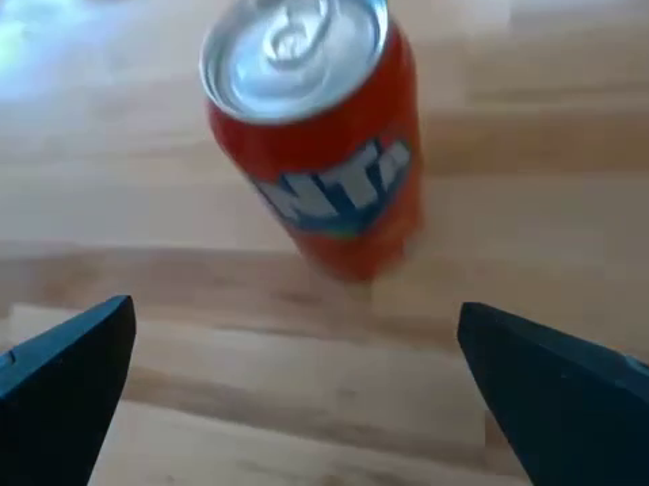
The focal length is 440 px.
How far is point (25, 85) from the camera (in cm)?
40.1
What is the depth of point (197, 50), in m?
0.33
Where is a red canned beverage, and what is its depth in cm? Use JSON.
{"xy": [306, 58], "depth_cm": 11.9}
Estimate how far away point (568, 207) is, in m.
0.20
